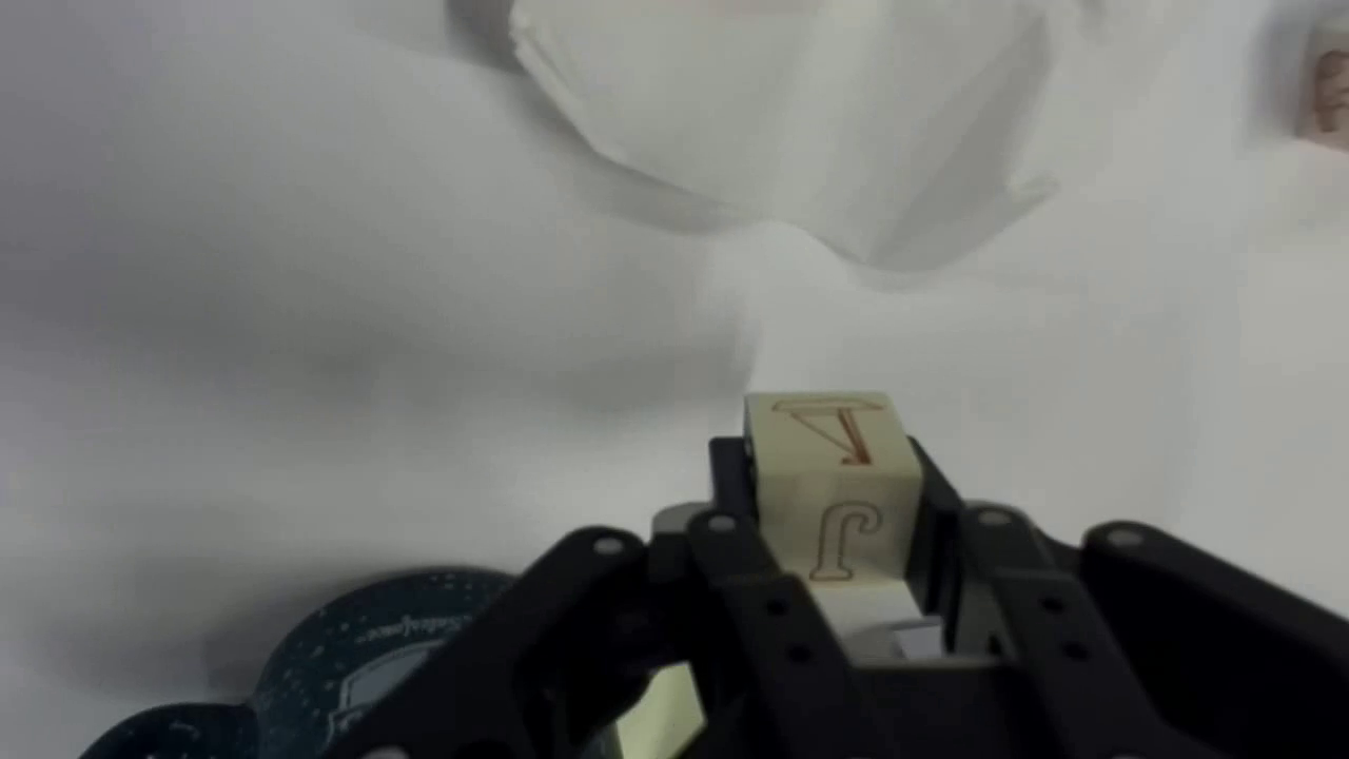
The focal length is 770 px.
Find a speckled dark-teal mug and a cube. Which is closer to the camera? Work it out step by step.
Speckled dark-teal mug: at (367, 639), depth ≈ 18.4 cm
Cube: at (831, 451), depth ≈ 14.4 cm
Comparison: 14.4 < 18.4
Closer: cube
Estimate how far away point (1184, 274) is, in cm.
21.9
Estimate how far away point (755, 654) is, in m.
0.088
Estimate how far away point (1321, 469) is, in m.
0.281
